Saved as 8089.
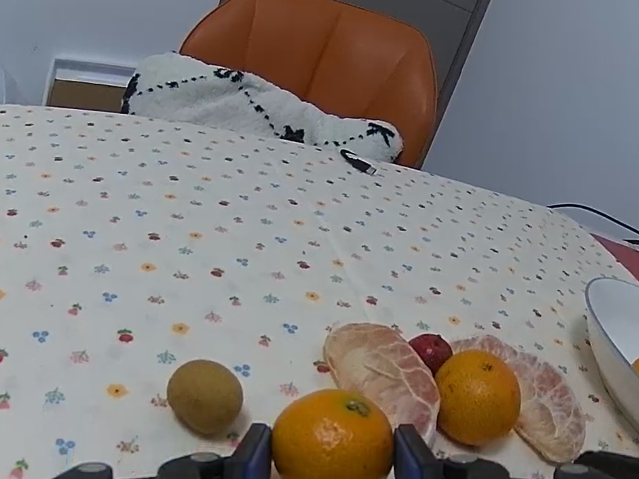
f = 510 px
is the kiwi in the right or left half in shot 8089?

Left

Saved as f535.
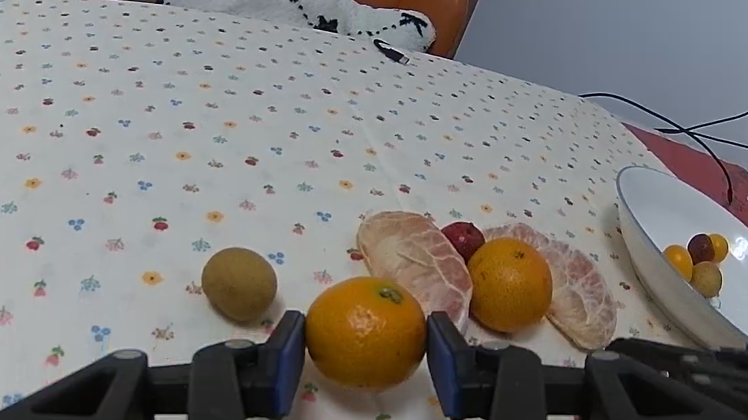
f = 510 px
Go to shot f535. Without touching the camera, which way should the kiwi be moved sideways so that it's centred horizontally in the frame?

Right

